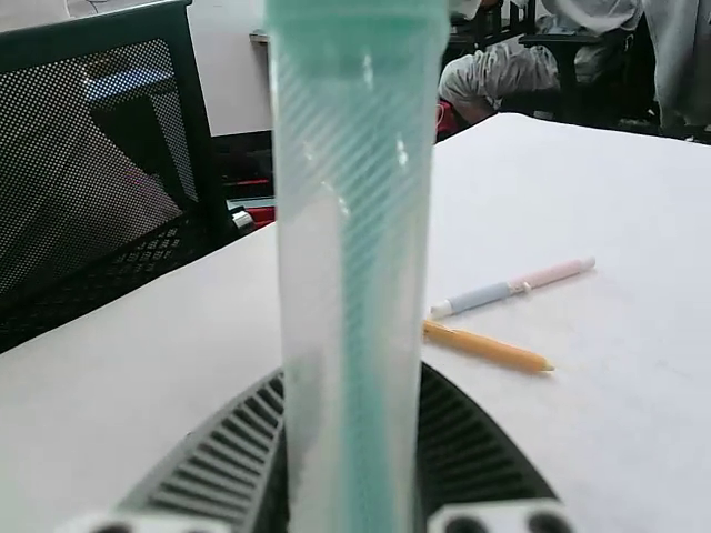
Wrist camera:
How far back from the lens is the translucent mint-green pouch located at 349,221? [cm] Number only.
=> 12.1
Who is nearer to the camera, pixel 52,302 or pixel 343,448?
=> pixel 343,448
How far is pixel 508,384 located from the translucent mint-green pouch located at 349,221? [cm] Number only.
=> 24.1
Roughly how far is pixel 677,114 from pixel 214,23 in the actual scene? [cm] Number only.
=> 181.0
